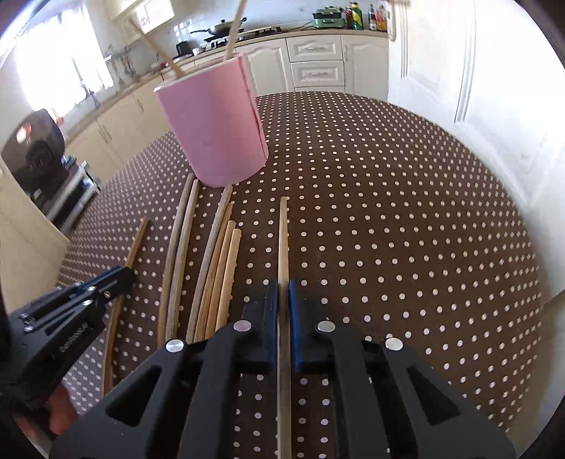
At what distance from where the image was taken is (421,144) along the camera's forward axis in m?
0.183

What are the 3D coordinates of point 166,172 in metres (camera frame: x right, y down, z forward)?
(-0.140, -0.069, 0.230)

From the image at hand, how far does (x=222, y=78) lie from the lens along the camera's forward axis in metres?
0.120

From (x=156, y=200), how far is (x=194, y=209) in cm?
6.2

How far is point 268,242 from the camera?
0.146m

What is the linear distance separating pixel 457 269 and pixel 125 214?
12.26 inches

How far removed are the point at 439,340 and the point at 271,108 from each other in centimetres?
32.7

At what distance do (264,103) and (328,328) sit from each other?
334mm

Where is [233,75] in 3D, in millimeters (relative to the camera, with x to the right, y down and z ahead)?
(-35, -111, 125)

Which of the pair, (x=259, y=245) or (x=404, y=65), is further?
(x=404, y=65)

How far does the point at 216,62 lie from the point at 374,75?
1.569 meters

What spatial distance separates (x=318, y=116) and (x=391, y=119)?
9.4cm

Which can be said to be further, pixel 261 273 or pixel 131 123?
pixel 131 123

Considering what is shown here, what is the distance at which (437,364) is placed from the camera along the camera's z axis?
78 millimetres

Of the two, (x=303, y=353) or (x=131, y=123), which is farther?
(x=131, y=123)

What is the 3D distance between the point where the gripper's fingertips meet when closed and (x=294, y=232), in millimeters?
40

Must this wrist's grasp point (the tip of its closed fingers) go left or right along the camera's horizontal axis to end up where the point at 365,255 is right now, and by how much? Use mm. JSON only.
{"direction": "right", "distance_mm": 51}

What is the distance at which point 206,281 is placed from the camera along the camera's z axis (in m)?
0.130

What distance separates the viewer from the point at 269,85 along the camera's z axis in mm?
1421

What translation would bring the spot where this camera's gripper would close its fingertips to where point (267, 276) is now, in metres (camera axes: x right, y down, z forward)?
(-0.010, -0.008, 0.002)

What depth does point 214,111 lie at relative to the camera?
135 millimetres

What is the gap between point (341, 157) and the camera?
18.8 centimetres

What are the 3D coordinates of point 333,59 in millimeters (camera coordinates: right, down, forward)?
(360, -1200, 1145)

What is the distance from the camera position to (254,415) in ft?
0.271

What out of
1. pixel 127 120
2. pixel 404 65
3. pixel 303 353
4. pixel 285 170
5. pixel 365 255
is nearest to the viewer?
pixel 303 353

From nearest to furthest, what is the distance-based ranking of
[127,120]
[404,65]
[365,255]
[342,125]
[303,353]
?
[303,353] < [365,255] < [342,125] < [404,65] < [127,120]

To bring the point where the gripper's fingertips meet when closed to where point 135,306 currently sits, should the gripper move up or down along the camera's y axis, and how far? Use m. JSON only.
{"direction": "down", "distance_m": 0.022}
